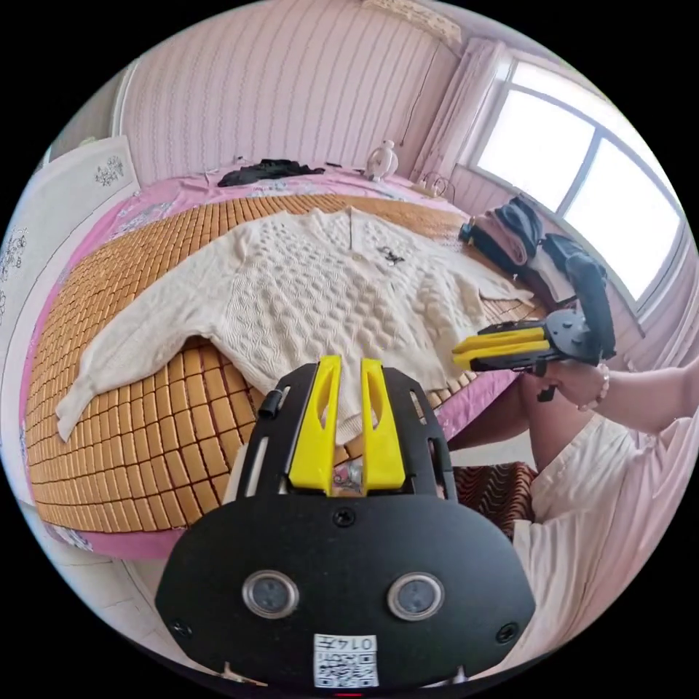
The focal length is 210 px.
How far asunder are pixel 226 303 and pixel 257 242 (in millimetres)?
228

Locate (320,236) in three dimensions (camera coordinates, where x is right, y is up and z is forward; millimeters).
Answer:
(-90, 341, 522)

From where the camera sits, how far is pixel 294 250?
44.9 cm

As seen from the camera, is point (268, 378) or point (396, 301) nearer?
point (268, 378)

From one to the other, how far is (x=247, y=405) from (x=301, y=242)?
429mm

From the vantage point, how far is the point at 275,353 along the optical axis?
0.286 metres

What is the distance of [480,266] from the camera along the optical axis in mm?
700

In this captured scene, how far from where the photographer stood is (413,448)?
7.0 centimetres

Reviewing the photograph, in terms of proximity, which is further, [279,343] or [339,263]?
[339,263]

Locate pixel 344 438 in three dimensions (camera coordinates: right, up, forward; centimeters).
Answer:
(-0.9, -10.1, 24.4)

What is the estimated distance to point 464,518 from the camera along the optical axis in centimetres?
4.3

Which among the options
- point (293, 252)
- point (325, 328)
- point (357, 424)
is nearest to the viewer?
point (357, 424)

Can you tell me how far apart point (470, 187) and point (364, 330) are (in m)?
2.599

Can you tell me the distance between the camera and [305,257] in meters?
0.441

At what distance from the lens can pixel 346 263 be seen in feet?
1.480

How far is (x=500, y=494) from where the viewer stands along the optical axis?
0.946 ft

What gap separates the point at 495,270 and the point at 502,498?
2.879ft

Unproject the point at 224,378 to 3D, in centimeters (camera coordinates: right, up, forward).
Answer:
(-18.2, -3.0, 26.1)

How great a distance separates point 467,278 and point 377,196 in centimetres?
82.4

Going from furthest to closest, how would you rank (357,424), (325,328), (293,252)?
(293,252)
(325,328)
(357,424)

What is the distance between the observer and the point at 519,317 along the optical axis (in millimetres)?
562

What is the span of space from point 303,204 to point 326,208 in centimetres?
9.3
